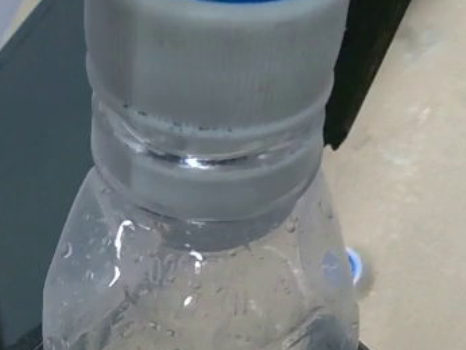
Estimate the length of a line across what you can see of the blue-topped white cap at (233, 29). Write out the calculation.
Physical size ≈ 2.9 cm
Endpoints: (85, 25), (342, 32)
Size in pixels = sqrt((342 - 85)^2 + (32 - 25)^2) = 257 px
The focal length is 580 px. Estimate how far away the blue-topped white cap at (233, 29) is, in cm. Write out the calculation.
Depth = focal length * physical size / size in pixels = 580 * 2.9 / 257 = 6.5 cm
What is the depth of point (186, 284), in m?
0.085
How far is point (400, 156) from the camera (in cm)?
36.5
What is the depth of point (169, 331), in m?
0.089
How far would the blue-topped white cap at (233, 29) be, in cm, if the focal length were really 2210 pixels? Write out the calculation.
Depth = focal length * physical size / size in pixels = 2210 * 2.9 / 257 = 24.9 cm
